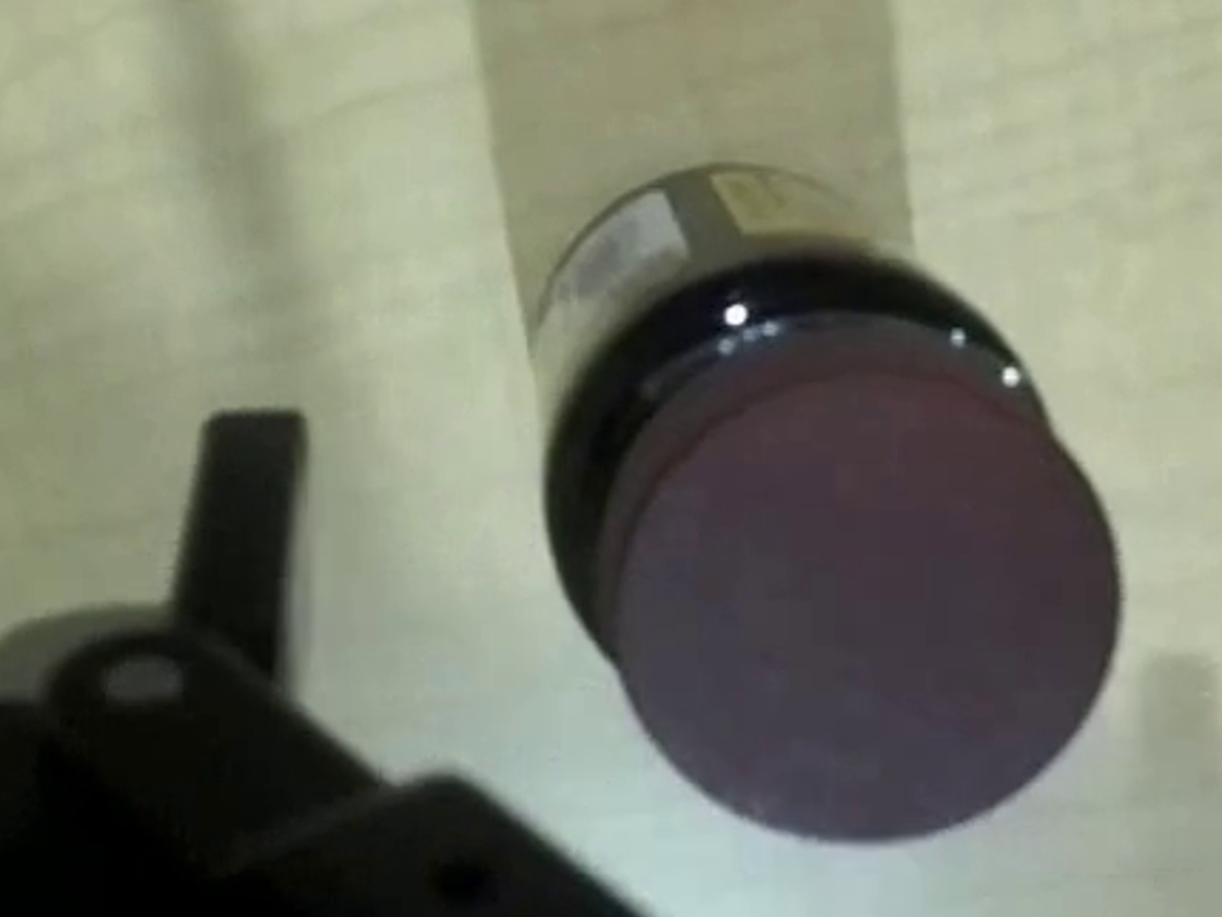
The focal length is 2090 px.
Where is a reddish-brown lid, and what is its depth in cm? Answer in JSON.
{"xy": [870, 596], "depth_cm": 16.1}
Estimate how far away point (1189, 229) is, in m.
0.25
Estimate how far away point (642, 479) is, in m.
0.16
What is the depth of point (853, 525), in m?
0.16
